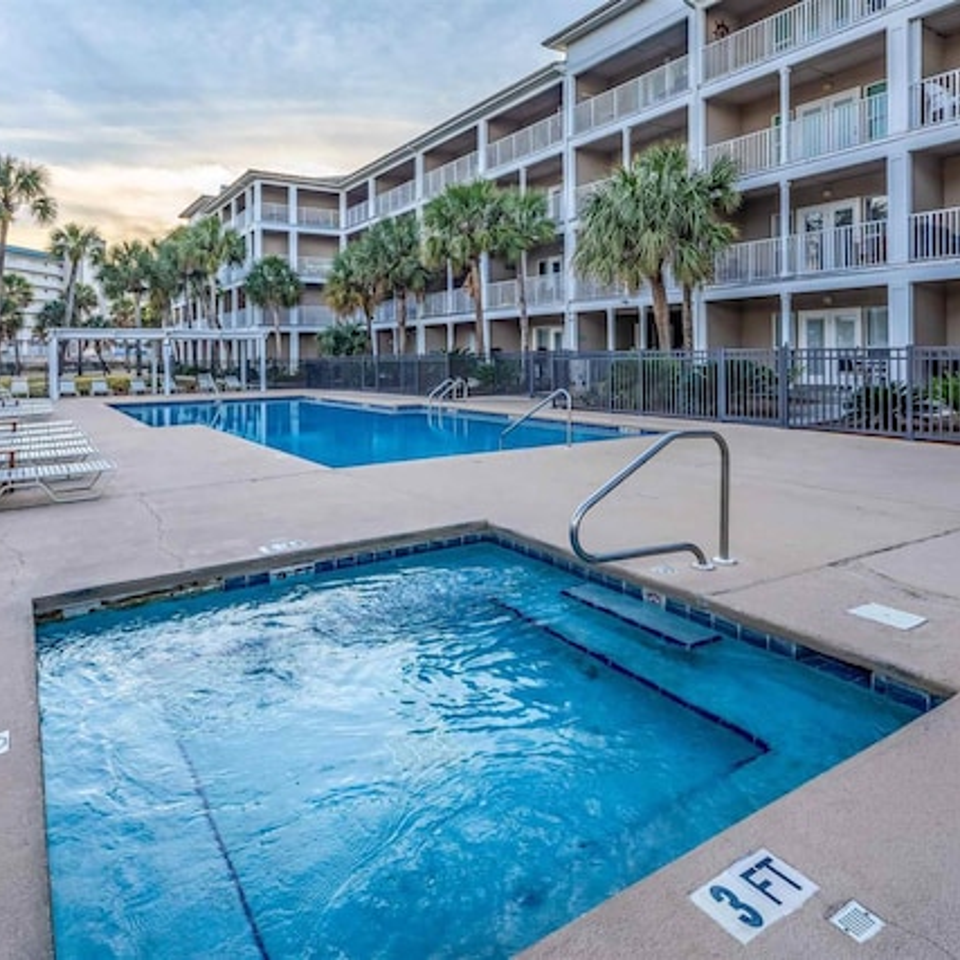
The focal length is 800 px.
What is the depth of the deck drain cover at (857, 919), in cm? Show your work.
Endpoints: (837, 909), (876, 935)
Actual size ≈ 12.6 cm
Size in pixels = √((876 − 837)² + (935 − 909)²) = 47 px
Distance = focal length × actual size ÷ size in pixels = 800 × 12.6 ÷ 47 = 214.5 cm
